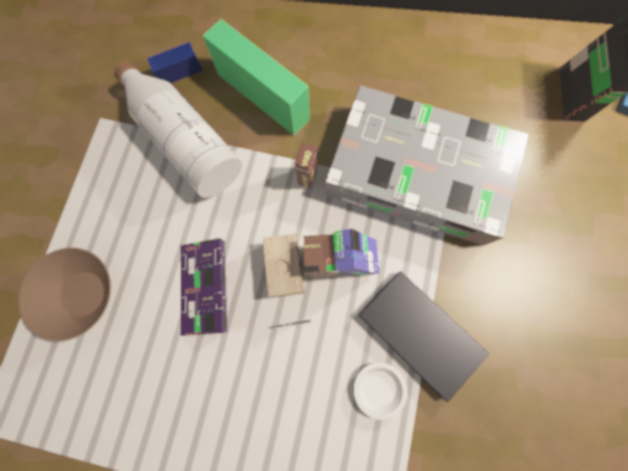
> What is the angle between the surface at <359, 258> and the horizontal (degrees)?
60°
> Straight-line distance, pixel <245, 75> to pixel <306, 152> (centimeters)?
13.0 centimeters
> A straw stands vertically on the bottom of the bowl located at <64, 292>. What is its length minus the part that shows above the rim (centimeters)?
3.0 centimeters
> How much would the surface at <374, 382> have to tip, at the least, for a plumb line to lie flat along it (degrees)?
89°
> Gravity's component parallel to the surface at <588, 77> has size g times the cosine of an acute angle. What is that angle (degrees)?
10°
